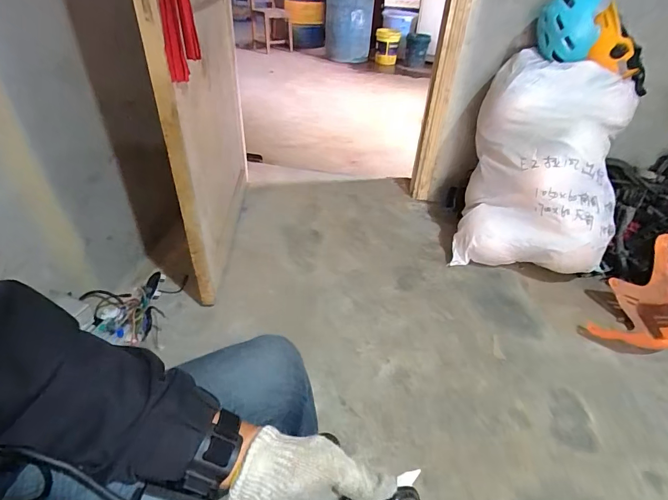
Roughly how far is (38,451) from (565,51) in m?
1.41

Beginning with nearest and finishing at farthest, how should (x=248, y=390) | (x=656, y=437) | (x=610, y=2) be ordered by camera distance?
(x=248, y=390), (x=656, y=437), (x=610, y=2)

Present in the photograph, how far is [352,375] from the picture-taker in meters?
1.00

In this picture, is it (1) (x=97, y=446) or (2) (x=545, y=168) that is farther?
(2) (x=545, y=168)

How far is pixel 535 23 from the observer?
3.736 feet

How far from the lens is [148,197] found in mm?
1328

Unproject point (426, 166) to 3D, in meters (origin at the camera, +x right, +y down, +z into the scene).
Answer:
(0.388, -0.348, 1.561)

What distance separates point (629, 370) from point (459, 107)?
1.01m

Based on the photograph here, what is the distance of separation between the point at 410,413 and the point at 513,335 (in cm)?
43.4

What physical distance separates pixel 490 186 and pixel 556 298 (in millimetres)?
438

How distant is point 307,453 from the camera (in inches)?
13.19

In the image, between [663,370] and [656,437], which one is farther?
[663,370]

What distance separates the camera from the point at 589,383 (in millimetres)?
1011

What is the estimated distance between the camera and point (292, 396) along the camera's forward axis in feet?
1.39

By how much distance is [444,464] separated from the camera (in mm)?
816

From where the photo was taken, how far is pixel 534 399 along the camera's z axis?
0.97m

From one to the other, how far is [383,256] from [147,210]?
0.87 meters

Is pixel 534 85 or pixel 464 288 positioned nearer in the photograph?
pixel 534 85

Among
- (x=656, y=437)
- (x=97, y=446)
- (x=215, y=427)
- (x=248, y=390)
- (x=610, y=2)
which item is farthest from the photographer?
(x=610, y=2)

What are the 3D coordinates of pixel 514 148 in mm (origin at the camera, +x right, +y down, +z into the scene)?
(551, -309, 1141)

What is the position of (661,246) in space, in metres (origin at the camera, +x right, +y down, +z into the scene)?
(1.068, -0.013, 1.220)

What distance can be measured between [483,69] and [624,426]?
114.8cm

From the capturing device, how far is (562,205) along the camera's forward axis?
3.643ft
